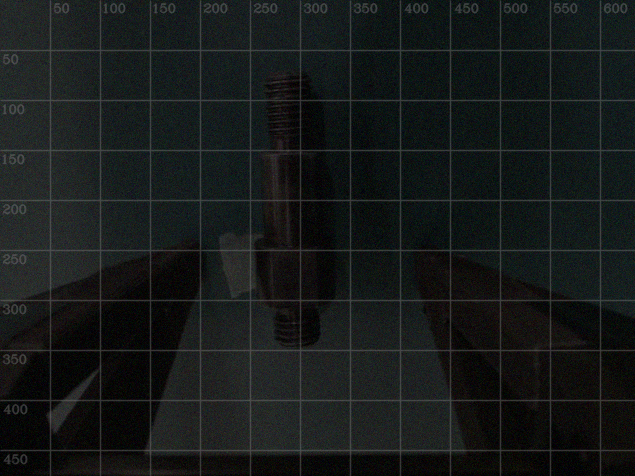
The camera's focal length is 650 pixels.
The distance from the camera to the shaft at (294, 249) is 13.8 centimetres.
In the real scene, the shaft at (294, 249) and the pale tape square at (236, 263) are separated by 2.1 centimetres, point to point.
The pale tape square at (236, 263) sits 15.3 centimetres from the camera.
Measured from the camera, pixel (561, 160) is 15.1 centimetres away.
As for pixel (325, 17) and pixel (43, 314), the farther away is pixel (325, 17).
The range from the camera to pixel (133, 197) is 14.7 centimetres.
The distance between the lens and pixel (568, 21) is 14.1 centimetres.
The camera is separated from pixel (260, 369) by 16.2 centimetres.
